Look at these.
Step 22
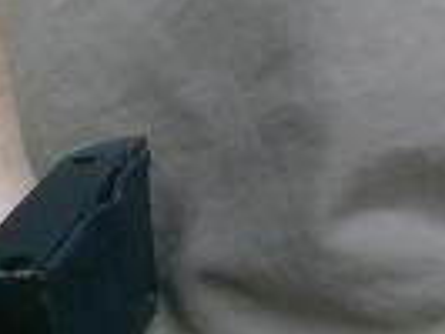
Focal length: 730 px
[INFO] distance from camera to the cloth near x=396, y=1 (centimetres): 9
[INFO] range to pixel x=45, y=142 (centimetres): 10
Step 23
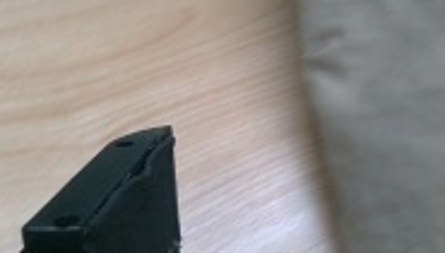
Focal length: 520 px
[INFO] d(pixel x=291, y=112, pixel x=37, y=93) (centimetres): 8
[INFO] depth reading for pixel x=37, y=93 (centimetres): 18
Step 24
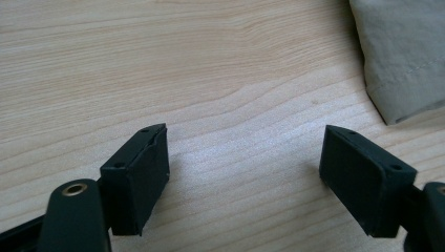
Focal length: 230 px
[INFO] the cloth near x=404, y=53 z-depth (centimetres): 12
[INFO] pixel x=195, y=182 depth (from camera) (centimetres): 10
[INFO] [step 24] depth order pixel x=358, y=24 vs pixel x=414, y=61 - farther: pixel x=358, y=24
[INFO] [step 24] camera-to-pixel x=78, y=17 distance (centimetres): 16
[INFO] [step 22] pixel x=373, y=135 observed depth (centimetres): 9
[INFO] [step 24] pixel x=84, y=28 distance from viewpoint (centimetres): 15
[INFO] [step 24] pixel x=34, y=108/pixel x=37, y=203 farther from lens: pixel x=34, y=108
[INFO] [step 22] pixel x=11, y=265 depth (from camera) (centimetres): 7
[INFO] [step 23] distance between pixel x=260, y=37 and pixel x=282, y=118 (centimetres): 4
